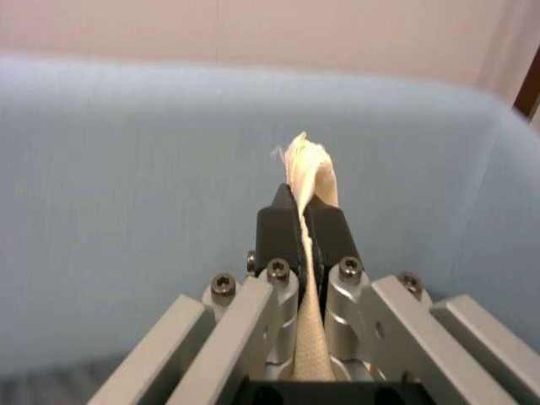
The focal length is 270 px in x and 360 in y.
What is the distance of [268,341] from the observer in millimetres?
79

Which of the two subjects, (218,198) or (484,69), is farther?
(484,69)

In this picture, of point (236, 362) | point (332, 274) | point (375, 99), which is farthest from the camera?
point (375, 99)

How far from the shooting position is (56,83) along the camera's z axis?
1.055ft

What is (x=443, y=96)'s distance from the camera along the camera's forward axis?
549 millimetres

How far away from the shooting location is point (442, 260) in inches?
26.20

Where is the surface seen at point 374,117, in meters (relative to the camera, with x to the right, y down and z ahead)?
(0.181, -0.109, 0.462)

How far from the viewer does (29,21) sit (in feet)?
1.269

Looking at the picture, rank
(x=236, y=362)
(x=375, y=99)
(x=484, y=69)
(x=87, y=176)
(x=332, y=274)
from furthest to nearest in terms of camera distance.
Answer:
(x=484, y=69) → (x=375, y=99) → (x=87, y=176) → (x=332, y=274) → (x=236, y=362)

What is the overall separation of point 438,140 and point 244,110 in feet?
1.281

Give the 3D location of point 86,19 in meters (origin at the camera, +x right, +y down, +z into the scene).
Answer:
(-0.271, -0.207, 0.408)

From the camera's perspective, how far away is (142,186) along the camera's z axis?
1.190 ft

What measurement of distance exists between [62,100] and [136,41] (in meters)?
0.164

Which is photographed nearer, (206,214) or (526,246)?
(206,214)

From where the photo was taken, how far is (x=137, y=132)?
340mm

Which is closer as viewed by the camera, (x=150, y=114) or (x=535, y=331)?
(x=150, y=114)

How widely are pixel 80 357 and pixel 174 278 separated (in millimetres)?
203

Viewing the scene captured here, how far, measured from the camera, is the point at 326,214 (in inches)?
4.67

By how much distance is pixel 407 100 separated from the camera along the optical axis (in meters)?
0.505

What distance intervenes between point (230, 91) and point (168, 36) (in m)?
0.156

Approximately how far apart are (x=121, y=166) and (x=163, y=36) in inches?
7.90

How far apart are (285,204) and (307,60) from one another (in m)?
0.477

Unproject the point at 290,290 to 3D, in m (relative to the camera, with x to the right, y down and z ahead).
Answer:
(0.008, 0.021, 0.090)
